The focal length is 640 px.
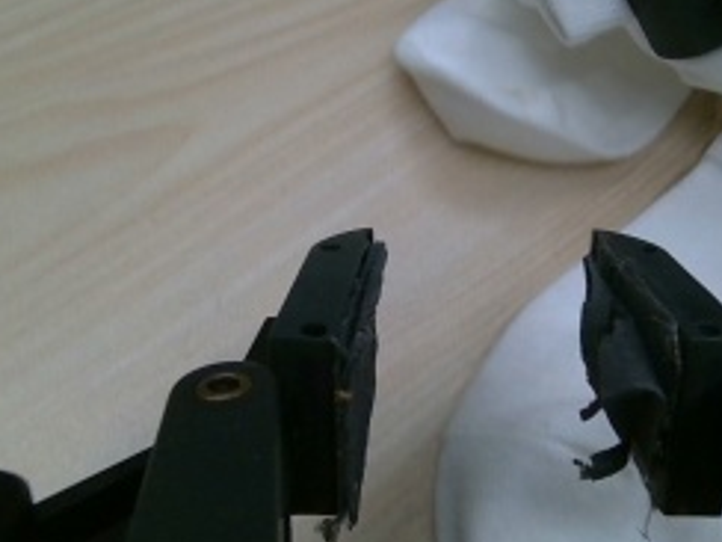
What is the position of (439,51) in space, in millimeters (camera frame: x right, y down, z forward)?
(22, -60, 173)

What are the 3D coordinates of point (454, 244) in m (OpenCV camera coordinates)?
(0.024, -0.007, 0.160)

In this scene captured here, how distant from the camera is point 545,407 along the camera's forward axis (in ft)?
0.45

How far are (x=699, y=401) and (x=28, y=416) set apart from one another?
124 mm

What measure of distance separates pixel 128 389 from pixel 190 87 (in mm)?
90

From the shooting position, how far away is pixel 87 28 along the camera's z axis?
0.649ft

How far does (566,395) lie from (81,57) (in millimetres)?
161

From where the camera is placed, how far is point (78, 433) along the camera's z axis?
5.26 inches

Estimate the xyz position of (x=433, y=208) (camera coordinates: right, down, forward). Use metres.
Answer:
(0.019, -0.016, 0.166)

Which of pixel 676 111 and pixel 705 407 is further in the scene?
pixel 676 111

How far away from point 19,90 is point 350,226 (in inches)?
3.93

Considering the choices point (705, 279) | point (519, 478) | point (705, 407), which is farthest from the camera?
point (705, 279)

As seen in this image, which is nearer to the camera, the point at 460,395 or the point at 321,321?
the point at 321,321

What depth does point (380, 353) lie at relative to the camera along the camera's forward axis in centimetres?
14.4

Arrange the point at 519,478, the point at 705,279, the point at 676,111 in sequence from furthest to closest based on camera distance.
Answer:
1. the point at 676,111
2. the point at 705,279
3. the point at 519,478

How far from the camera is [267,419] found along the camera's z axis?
0.208 feet

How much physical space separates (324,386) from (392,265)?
0.286 feet

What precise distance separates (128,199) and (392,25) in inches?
3.90

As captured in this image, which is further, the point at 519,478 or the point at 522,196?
the point at 522,196

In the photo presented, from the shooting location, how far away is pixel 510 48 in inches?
6.74

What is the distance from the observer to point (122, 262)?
0.15 m

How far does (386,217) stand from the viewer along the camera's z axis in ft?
0.54

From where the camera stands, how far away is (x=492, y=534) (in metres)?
0.12
